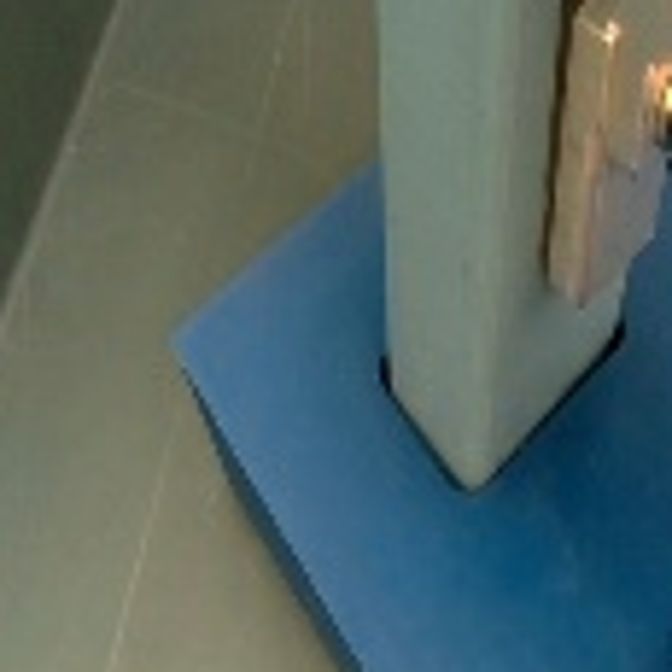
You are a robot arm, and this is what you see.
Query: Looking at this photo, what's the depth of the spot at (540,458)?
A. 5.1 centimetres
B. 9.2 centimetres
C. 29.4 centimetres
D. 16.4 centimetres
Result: D. 16.4 centimetres
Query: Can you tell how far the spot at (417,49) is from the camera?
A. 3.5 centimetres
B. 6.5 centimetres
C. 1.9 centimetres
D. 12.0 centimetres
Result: D. 12.0 centimetres
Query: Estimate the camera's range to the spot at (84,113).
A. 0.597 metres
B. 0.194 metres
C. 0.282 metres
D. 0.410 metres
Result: C. 0.282 metres
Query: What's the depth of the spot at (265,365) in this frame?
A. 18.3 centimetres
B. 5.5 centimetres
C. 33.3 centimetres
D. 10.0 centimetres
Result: A. 18.3 centimetres
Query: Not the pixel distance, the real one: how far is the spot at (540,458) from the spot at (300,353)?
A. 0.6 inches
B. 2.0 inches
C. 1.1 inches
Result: B. 2.0 inches
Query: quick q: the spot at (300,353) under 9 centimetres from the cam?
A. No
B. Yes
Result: A. No
